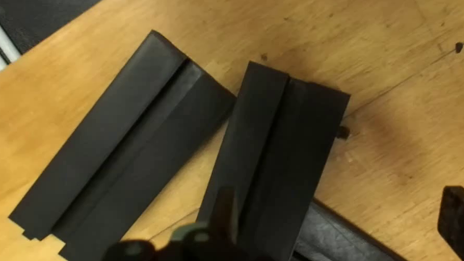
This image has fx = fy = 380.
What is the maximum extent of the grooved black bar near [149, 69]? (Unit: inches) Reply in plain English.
Along its longest axis, the grooved black bar near [149, 69] measures 5.9 in.
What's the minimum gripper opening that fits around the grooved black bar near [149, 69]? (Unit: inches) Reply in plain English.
The true width of the grooved black bar near [149, 69] is 1.0 in.
